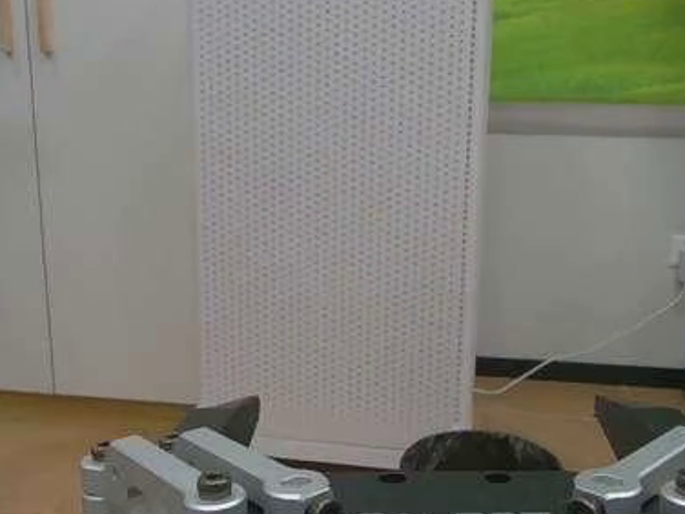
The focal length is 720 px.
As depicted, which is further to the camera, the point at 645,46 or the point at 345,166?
the point at 645,46

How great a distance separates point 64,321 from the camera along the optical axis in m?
1.64

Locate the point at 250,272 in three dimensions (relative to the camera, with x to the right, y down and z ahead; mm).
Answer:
(-169, 28, 1346)

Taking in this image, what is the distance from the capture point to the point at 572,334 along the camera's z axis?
1.92m

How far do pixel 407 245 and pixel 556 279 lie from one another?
2.565ft

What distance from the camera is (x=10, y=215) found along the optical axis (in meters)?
1.60

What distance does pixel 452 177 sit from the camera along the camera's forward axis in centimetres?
123.2

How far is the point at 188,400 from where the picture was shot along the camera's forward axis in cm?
162.9

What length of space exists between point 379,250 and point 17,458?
0.91 m

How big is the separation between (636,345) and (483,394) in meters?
0.45

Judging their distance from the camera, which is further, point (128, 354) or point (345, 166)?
point (128, 354)

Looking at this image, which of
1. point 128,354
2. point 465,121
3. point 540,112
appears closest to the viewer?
point 465,121

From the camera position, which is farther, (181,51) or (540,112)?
(540,112)

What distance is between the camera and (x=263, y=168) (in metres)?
1.30

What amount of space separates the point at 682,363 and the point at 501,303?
514mm

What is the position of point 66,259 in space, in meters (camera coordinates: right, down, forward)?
(-0.601, 0.005, 1.605)

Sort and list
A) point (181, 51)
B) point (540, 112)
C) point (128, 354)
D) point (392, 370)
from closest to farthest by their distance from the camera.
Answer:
point (392, 370) → point (181, 51) → point (128, 354) → point (540, 112)

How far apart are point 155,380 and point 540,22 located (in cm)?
126.4

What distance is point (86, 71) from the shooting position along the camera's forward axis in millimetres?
1496

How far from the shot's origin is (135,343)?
162.4cm

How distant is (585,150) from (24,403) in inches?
60.83

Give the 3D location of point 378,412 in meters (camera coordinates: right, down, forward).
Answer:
(0.068, 0.293, 1.353)

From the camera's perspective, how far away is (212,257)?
4.441 ft
